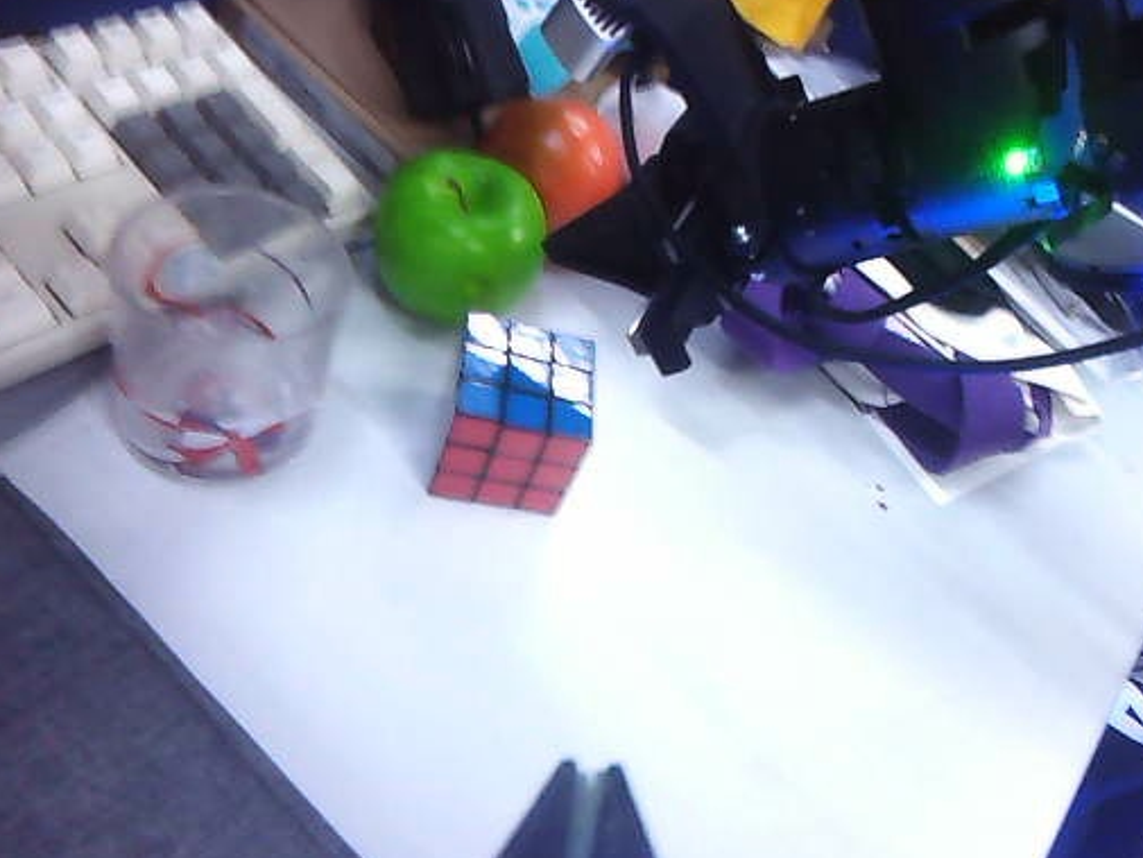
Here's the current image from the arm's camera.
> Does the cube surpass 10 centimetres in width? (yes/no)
No
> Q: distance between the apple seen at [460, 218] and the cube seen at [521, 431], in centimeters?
11.3 centimetres
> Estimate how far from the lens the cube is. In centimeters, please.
40.5 centimetres
